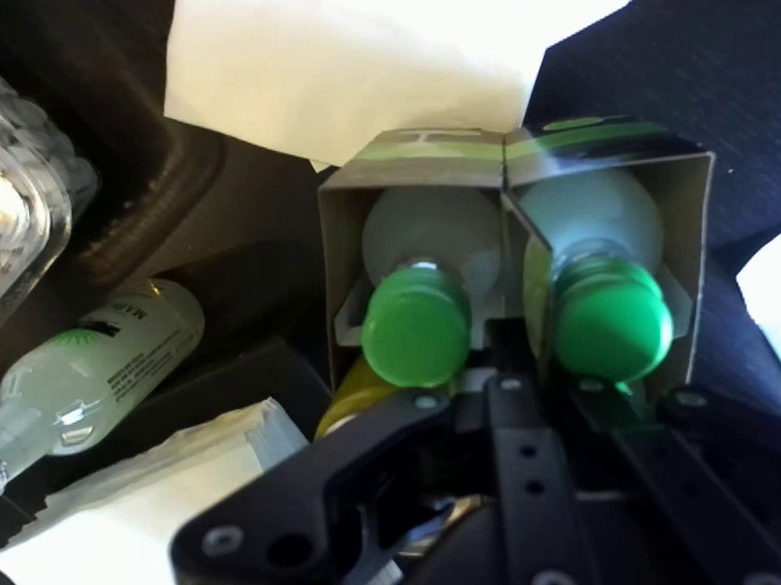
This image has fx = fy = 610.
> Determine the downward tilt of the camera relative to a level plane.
66°
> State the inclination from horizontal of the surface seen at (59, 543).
5°
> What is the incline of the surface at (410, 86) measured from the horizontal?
1°
